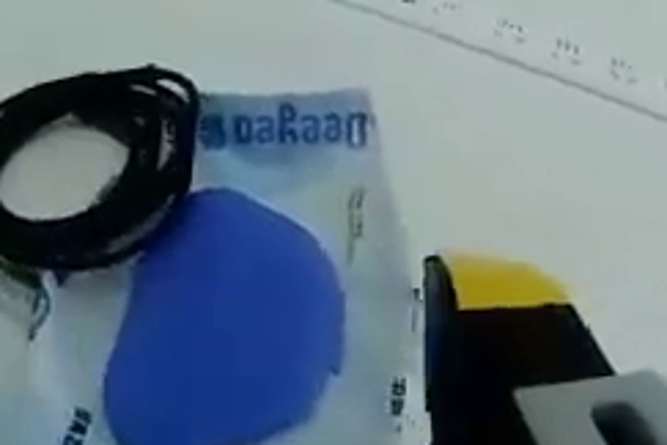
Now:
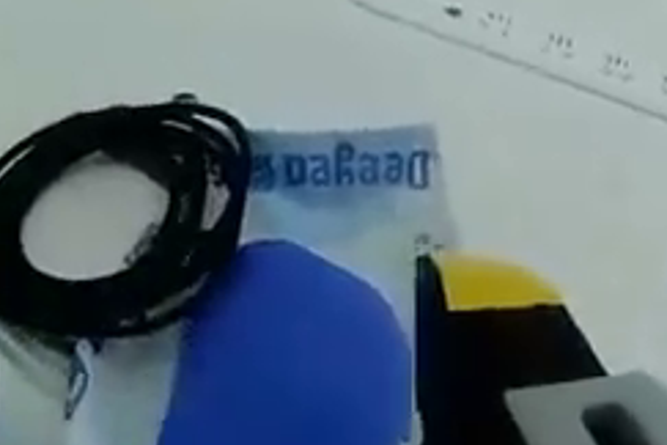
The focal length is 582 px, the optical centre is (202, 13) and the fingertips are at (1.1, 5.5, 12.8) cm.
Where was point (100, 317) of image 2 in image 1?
[63, 251]
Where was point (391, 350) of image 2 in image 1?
[323, 291]
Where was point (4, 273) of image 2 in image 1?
out of view
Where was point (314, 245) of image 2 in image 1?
[257, 195]
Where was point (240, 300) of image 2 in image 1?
[188, 241]
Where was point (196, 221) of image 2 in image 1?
[150, 171]
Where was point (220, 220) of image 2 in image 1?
[167, 166]
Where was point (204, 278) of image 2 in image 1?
[157, 219]
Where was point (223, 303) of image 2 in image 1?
[173, 242]
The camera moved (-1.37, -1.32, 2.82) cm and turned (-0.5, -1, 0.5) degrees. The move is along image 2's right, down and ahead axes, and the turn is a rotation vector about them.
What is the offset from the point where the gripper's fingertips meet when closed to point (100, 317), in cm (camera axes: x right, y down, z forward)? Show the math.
In image 1: (63, 251)
Lens distortion: too large to triangulate
Depth ≈ 17.1 cm
Right of the camera ≈ -3.4 cm
Down from the camera ≈ 10.0 cm
Offset = (right, down, depth) - fingertips = (-3.4, 10.0, 17.1) - (1.1, 5.5, 12.8) = (-4.5, 4.5, 4.3) cm
Between the fingers? no
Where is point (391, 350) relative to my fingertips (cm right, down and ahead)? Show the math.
In image 1: (323, 291)
Lens distortion: too large to triangulate
Depth ≈ 15.4 cm
Right of the camera ≈ 5.9 cm
Down from the camera ≈ 10.6 cm
Offset = (right, down, depth) - fingertips = (5.9, 10.6, 15.4) - (1.1, 5.5, 12.8) = (4.8, 5.1, 2.6) cm
Between the fingers? no
